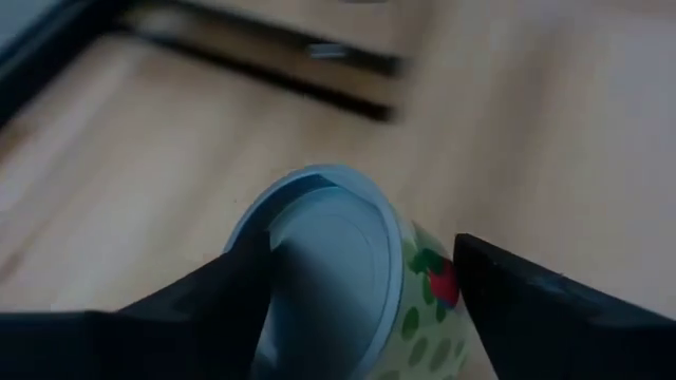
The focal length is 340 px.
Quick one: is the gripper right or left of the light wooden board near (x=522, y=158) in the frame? Left
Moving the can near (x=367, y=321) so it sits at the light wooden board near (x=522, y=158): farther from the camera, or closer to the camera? Farther
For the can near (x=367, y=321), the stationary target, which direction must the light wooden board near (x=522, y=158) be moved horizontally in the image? Left
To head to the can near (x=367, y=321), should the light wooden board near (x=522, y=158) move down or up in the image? Down
